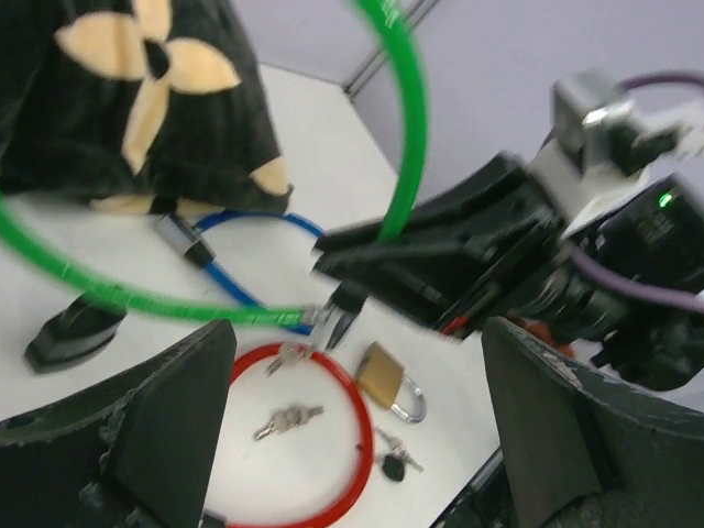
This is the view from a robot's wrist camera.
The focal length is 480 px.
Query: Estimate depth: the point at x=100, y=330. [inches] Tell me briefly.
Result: The camera is separated from the point at x=100, y=330 by 13.2in.
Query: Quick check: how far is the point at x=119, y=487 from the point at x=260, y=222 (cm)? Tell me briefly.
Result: The estimated distance from the point at x=260, y=222 to the point at x=119, y=487 is 50.9cm.
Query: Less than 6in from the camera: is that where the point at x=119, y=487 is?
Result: yep
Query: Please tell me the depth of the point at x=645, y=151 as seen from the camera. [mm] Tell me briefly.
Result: The point at x=645, y=151 lies at roughly 216mm from the camera.
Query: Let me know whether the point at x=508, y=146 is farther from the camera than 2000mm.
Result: nope
